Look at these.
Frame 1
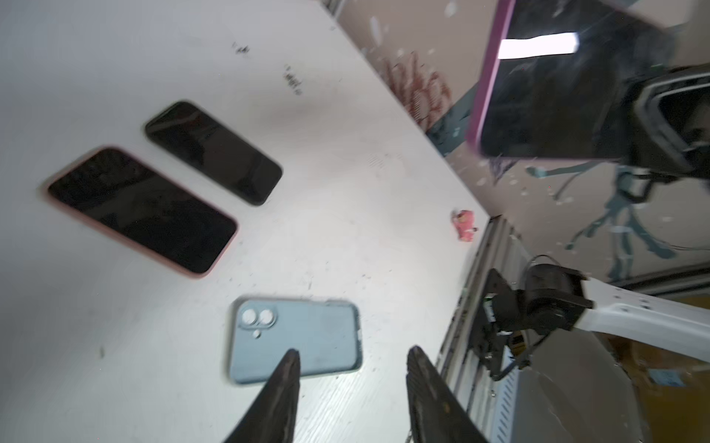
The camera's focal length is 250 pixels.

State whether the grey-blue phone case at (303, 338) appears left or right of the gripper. left
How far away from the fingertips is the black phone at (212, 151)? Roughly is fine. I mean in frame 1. 307 millimetres
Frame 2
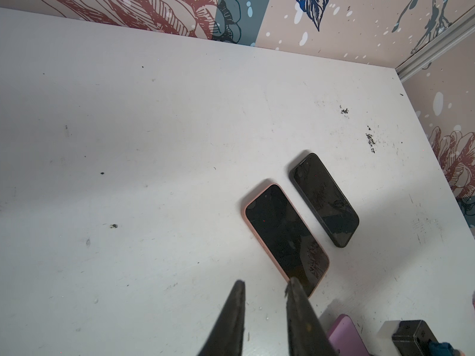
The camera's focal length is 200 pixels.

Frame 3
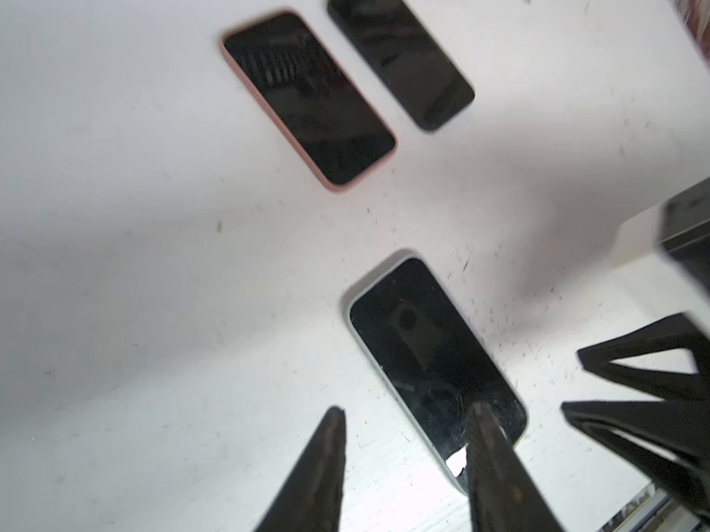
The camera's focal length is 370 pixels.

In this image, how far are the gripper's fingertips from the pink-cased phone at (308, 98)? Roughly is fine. 252 millimetres
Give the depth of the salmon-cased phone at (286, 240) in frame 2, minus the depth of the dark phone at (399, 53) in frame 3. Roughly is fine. -54 millimetres
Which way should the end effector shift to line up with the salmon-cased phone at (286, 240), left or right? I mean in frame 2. right
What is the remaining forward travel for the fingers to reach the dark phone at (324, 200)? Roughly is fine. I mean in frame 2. 223 millimetres
